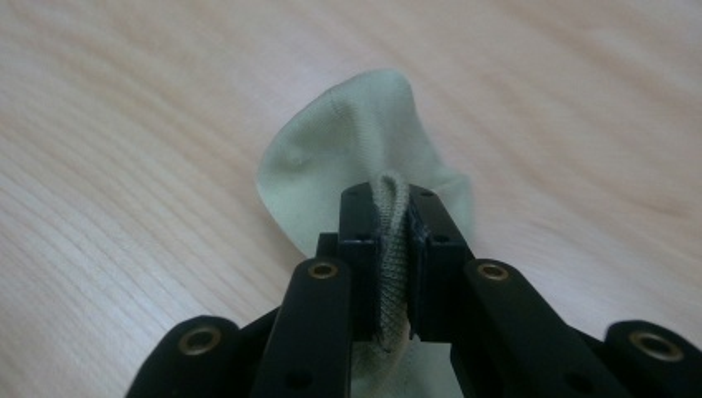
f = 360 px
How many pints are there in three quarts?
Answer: Six pints
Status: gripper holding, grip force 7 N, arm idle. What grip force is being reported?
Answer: The reported grip force is 7 N.
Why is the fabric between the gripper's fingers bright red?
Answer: The fabric isn't bright red; it's a pale greyish green.
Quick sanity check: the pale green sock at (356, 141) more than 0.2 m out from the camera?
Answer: no
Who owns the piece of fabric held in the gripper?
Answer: The photo can't tell me who owns the fabric.
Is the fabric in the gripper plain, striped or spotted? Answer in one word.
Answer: Plain
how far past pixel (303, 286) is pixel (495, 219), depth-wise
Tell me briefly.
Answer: The depth gap between pixel (303, 286) and the farther pixel (495, 219) is 0.075 m.
